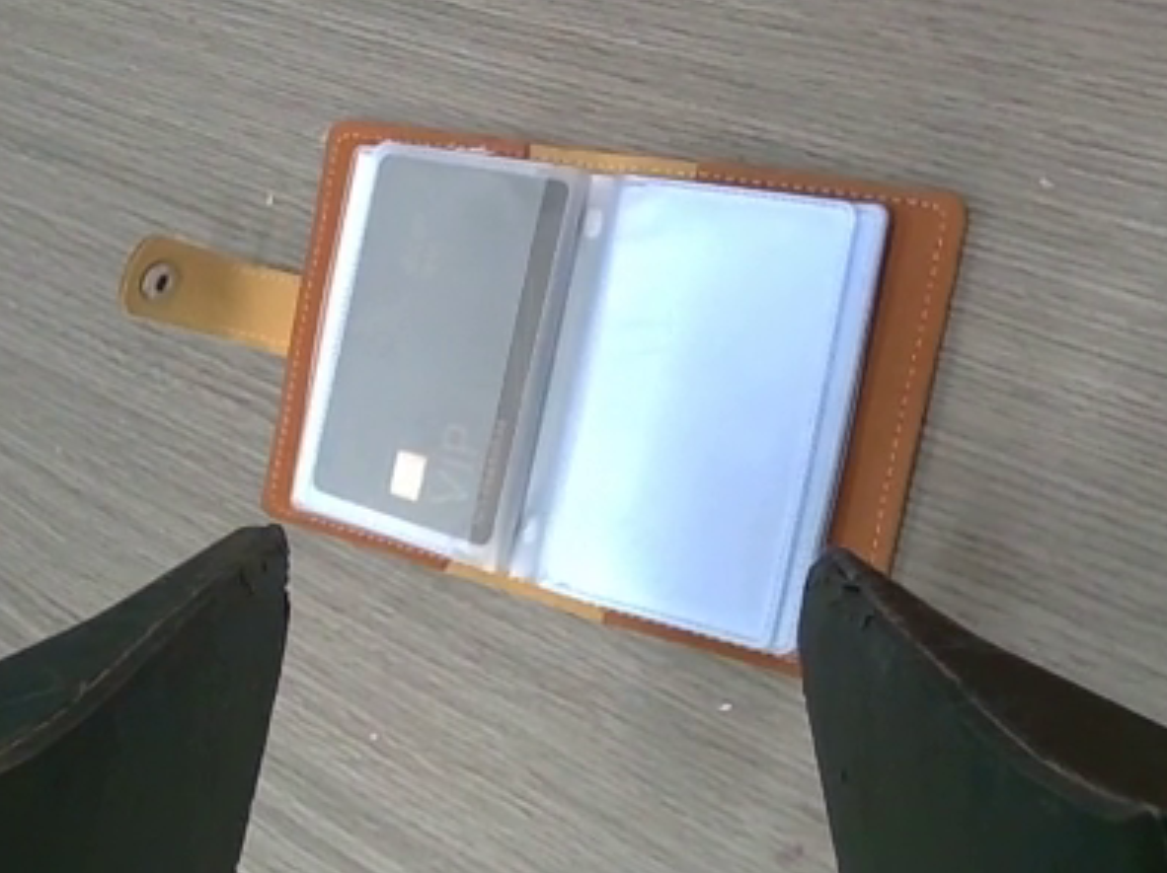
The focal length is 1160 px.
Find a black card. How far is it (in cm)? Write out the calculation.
Pixel: (451, 282)
Endpoints: (407, 521), (475, 166)
Span in the image = √((475 − 407)² + (521 − 166)²) = 361 px
Physical span ≈ 8.5 cm
Distance from the camera = focal length × physical span ÷ span in the image = 1160 × 8.5 ÷ 361 = 27.3 cm
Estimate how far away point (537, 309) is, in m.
0.262
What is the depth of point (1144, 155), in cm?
21.9
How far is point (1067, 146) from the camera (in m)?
0.225
